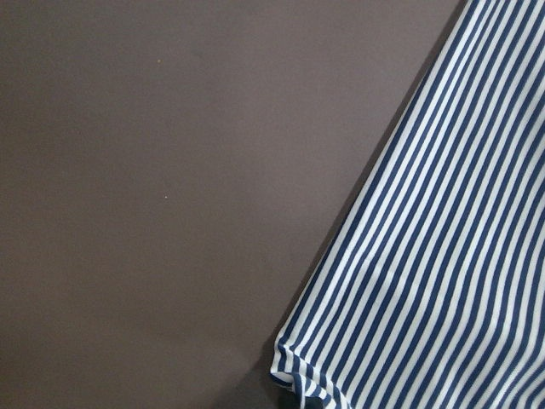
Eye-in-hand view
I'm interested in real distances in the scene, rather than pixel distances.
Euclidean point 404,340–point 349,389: 3.5 centimetres.
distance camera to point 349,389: 18.7 centimetres.
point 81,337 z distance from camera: 18.5 centimetres.
